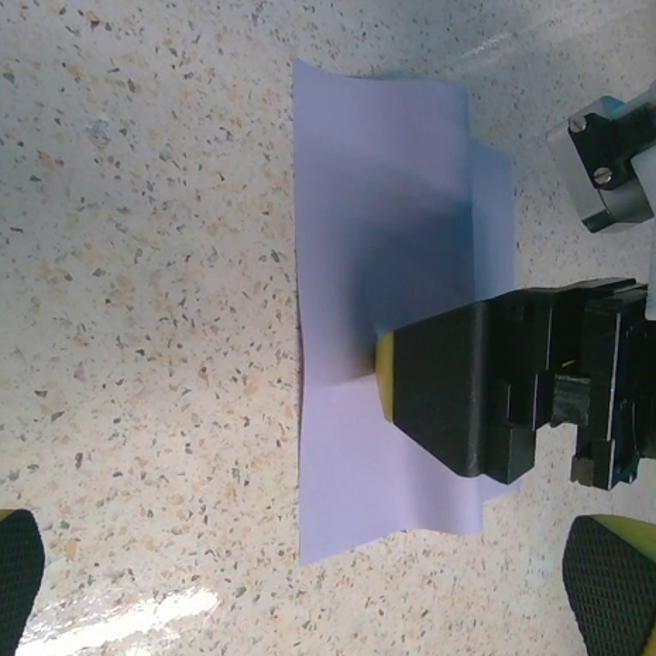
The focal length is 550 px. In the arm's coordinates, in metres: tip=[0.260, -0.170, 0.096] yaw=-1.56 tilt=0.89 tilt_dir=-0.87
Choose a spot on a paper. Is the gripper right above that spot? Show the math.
Paper: pixel (404, 203)
Spot straight below the gripper: (93, 468)
Error right in the picture ≈ 0.143 m
Error up in the picture ≈ 0.104 m
Picture right, in the arm's axes = (cos(yaw), sin(yaw)) = (cos(-1.56), sin(-1.56)) = (0.011, -1.000)
Picture up, in the arm's axes = (-sin(yaw), cos(yaw)) = (1.000, 0.011)
Move = error right × picture right + error up × picture up = 0.143 × (0.011, -1.000) + 0.104 × (1.000, 0.011) = (0.106, -0.142) m
Target = tip + move = (0.260, -0.170) + (0.106, -0.142) = (0.366, -0.312) m
Length of the move = √(0.106² + (-0.142)²) = 0.177 m
Lined up (within 0.02 m)? 0.177 ≥ 0.02, so no
